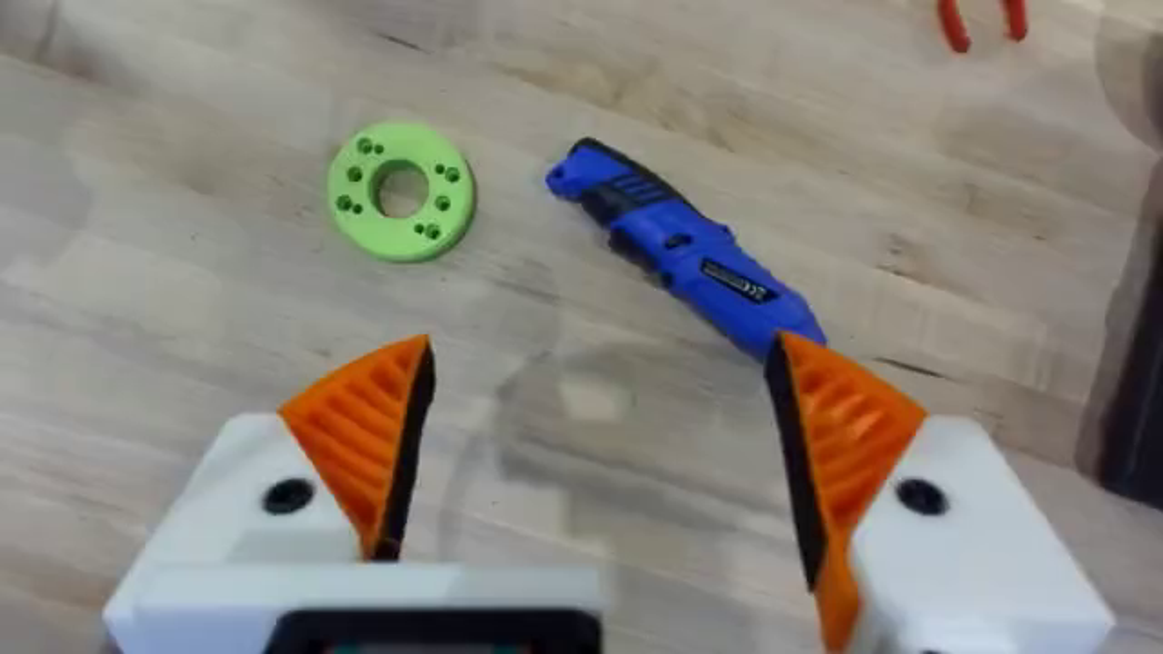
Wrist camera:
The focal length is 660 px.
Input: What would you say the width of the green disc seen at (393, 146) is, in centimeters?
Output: 8.8 cm.
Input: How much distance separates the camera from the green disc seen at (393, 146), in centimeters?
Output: 41.6 cm.
